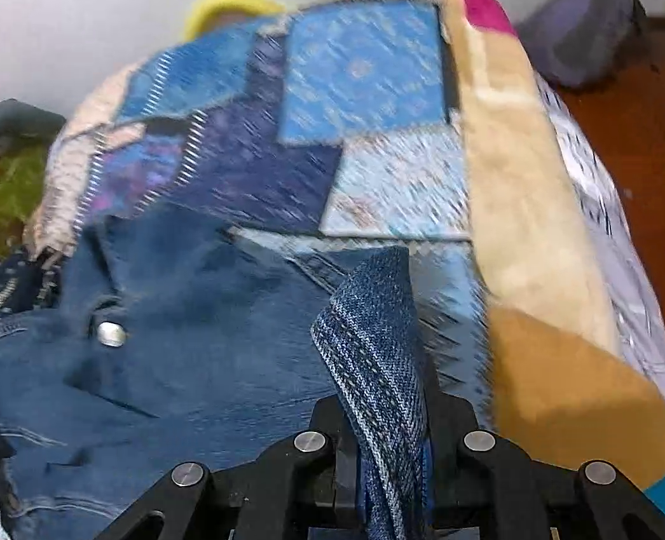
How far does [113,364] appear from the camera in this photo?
237 mm

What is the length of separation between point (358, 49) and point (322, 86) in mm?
68

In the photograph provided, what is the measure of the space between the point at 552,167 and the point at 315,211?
23.6 cm

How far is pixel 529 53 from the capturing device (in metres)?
0.939

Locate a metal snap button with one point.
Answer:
(110, 335)

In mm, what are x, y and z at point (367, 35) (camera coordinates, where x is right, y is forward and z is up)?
(35, 428, 294)

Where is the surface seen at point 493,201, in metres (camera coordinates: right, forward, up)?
(0.138, 0.316, 0.060)

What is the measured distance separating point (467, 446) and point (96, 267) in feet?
0.986

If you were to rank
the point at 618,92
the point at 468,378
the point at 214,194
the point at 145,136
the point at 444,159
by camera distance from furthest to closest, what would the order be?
1. the point at 618,92
2. the point at 145,136
3. the point at 214,194
4. the point at 444,159
5. the point at 468,378

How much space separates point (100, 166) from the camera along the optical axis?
49.9cm

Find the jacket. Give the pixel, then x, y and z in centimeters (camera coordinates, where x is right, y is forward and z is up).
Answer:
(176, 345), at (-9.8, 22.7, -4.6)

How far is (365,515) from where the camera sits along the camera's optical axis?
64 mm

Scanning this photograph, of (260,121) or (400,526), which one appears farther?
(260,121)

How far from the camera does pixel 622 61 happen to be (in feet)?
2.984

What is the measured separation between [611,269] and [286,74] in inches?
17.17

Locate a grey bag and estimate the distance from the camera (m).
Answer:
[583,27], 0.772 m

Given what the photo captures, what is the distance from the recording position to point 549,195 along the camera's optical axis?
313 millimetres

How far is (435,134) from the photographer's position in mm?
376

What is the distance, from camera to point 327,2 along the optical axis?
17.73 inches

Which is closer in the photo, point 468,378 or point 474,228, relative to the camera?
point 468,378
